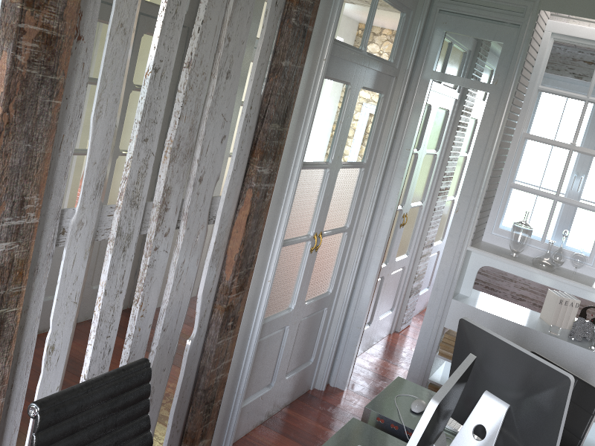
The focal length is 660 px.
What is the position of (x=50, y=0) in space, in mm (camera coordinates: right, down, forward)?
(-611, -551, 1626)

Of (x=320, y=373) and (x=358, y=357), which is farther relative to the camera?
(x=358, y=357)

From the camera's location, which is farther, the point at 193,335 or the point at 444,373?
the point at 444,373

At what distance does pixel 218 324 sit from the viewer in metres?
2.94

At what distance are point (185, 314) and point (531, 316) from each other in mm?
2399

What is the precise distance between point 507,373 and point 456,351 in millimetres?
250

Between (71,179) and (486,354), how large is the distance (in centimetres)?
376

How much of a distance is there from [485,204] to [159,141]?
2.25m

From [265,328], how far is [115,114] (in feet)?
5.70

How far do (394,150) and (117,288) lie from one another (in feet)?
7.65

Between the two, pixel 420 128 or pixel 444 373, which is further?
pixel 420 128

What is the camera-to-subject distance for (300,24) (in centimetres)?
269

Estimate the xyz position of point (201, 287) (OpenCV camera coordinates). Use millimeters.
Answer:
(-401, 267, 2791)

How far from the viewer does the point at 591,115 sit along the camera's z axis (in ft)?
12.9

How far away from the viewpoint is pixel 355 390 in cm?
452

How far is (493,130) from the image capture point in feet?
12.6

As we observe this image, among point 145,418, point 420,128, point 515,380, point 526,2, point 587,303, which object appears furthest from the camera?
point 587,303

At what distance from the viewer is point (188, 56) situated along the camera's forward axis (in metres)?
2.24

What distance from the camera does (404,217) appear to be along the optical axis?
16.6ft

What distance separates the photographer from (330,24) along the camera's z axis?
2.91m

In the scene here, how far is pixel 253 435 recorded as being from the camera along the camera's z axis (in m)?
3.69

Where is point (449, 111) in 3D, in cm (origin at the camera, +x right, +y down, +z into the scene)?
(123, -90, 524)

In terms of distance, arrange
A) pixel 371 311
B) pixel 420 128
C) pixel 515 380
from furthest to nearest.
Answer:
pixel 371 311 > pixel 420 128 > pixel 515 380
